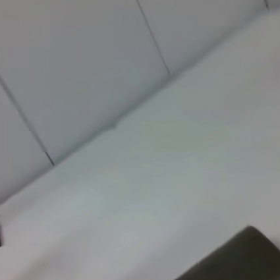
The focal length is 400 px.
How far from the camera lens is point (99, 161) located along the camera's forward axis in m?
0.787

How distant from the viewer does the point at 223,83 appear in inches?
33.19

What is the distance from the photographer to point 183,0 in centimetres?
103.4

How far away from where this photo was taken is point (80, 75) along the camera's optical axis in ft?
2.961

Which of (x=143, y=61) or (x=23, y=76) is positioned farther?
(x=143, y=61)

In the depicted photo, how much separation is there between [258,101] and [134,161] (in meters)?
0.238

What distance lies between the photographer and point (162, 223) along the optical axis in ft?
1.680

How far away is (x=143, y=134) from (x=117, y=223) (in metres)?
0.275

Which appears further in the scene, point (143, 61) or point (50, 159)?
point (143, 61)

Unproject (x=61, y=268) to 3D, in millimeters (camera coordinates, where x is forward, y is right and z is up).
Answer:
(525, -104, -170)

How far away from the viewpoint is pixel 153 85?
1.016 metres

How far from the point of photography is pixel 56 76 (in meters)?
0.872

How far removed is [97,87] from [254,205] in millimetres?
550

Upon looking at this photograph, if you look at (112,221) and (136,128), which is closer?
(112,221)

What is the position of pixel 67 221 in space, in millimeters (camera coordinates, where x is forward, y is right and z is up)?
(631, -115, -129)

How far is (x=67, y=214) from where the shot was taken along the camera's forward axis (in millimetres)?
651

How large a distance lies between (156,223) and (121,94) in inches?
19.81

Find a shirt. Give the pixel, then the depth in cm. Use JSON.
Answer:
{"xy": [251, 266], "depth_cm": 39.3}
